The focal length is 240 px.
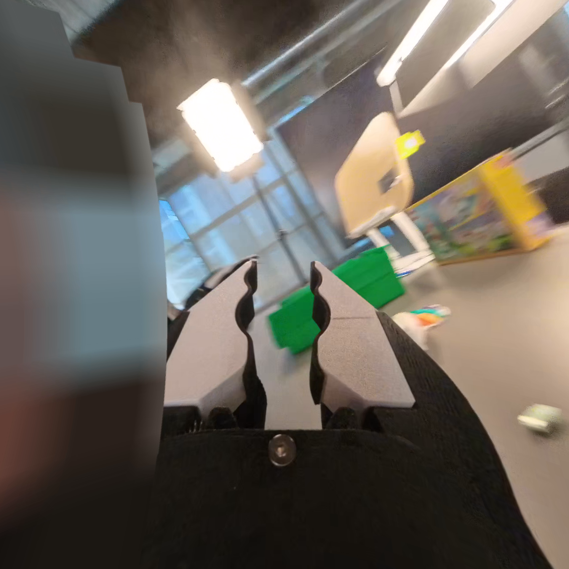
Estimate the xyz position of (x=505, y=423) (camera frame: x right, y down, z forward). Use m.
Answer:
(0.135, 0.084, 0.145)

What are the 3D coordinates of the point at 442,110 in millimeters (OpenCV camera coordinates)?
(966, -1065, 1465)

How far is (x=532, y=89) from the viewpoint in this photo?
1160 mm

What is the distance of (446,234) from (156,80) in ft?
8.954

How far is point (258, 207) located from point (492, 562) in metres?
3.317

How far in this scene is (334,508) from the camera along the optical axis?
0.139 feet

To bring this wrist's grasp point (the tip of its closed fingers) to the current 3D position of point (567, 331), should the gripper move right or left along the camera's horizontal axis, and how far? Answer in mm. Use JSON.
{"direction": "right", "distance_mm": 214}

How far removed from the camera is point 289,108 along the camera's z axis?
275.6 centimetres

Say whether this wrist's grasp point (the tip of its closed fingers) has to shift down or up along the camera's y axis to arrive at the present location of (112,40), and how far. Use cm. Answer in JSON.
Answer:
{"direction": "up", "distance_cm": 176.4}

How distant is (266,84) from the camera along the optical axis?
243.2cm

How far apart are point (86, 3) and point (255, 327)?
9.260ft

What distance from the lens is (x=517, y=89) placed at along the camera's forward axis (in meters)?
1.242

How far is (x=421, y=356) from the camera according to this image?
7.5 centimetres

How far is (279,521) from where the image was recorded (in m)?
0.041

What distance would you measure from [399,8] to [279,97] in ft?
4.333

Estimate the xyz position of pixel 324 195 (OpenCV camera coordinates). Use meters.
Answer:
(0.270, -0.606, 1.630)

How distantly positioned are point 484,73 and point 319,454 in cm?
86.8

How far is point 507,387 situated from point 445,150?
1.826m

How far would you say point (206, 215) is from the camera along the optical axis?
10.610ft

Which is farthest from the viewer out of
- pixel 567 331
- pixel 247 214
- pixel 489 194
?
pixel 247 214

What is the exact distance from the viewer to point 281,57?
2274 mm

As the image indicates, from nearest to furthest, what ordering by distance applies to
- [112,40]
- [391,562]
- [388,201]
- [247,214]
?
[391,562] < [388,201] < [112,40] < [247,214]

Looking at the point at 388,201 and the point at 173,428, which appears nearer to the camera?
the point at 173,428

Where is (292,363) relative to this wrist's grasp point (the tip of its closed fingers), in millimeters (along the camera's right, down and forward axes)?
(17, 165, 304)

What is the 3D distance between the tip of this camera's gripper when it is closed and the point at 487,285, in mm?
315

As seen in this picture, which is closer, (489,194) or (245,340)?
(245,340)

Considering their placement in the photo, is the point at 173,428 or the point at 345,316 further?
the point at 345,316
